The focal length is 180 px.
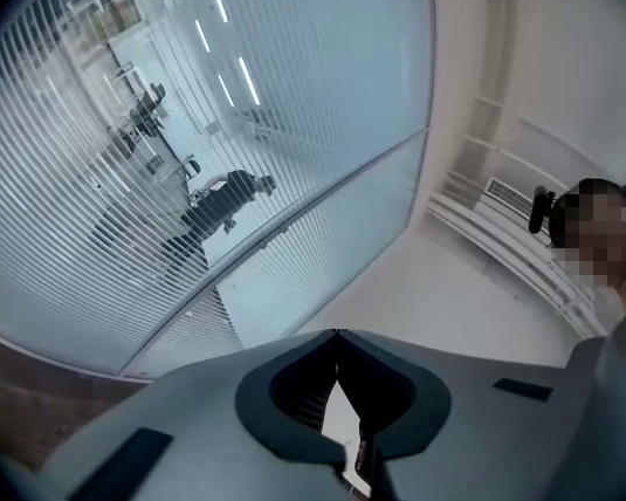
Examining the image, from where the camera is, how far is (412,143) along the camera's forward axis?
833 millimetres

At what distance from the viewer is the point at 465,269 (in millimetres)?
1600

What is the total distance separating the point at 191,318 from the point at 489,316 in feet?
8.304

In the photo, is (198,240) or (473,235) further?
(473,235)

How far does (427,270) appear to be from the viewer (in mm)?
1688

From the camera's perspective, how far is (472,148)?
4.118 ft

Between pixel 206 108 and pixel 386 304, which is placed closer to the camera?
pixel 206 108

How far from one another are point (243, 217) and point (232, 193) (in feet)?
0.287

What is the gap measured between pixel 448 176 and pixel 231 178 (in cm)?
215.7

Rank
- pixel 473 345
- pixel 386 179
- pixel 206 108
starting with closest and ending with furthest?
pixel 206 108 → pixel 386 179 → pixel 473 345

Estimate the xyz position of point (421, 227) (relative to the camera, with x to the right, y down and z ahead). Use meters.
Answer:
(1.348, -0.285, 1.938)

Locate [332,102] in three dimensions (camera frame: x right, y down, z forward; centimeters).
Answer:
(5.2, -48.1, 46.9)

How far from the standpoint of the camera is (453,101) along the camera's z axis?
766mm

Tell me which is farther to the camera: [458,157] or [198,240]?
[458,157]

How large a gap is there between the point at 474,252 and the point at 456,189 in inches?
31.47

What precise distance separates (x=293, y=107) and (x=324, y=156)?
0.677ft

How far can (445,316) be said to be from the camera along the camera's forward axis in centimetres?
144.4

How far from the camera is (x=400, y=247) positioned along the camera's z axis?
1.807 metres

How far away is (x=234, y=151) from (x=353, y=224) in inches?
27.80

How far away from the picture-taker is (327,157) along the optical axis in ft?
1.951

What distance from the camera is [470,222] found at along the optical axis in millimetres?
1420

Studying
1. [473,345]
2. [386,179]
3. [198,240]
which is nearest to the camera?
[198,240]

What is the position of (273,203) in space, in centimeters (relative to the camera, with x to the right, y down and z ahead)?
(-13.6, -15.9, 58.4)
